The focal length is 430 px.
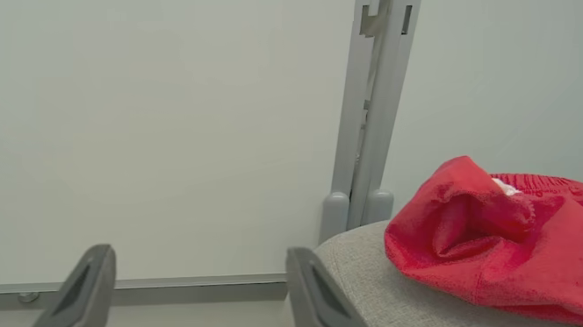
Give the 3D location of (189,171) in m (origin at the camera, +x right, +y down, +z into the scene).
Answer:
(-0.160, 0.009, 0.702)

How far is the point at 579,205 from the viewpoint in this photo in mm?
319

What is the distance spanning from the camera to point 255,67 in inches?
26.39

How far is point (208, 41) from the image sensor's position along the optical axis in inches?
25.39

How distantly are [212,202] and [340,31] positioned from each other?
0.307 metres

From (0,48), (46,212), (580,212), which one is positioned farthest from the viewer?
(46,212)

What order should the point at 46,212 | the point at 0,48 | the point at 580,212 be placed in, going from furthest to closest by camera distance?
the point at 46,212, the point at 0,48, the point at 580,212

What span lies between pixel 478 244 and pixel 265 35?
1.433ft

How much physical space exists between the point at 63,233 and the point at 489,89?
0.699 m

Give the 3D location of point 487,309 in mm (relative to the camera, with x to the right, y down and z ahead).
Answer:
(129, 97, 313)

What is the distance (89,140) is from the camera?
654 millimetres

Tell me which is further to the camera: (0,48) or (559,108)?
(559,108)

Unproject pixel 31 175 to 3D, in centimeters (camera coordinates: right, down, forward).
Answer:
(-41.0, 1.0, 65.1)

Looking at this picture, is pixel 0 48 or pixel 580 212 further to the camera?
pixel 0 48

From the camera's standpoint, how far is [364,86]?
2.358ft

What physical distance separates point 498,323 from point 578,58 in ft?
1.867

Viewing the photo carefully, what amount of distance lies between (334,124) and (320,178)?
8.5cm

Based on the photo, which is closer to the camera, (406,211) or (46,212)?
(406,211)

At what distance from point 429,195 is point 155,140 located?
18.34 inches

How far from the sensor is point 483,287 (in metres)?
0.291

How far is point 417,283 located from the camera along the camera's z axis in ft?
1.130

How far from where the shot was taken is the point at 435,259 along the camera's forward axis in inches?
13.15

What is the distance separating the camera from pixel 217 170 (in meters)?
0.712
